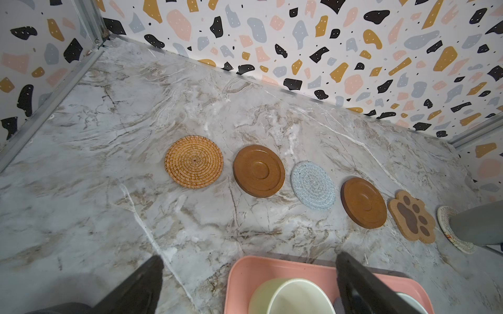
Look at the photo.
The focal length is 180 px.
Would a 8 centimeters slot accommodate the tan woven round at pixel (194,158) widthwise? Answer yes or no.
no

Determine the distance from the tan coaster at pixel (414,220) to the tan woven round at pixel (194,158). In cm, please. Number only.
51.7

Looking at this photo, is the tan coaster at pixel (414,220) or the tan woven round at pixel (194,158) farther from where the picture was taken?
tan coaster

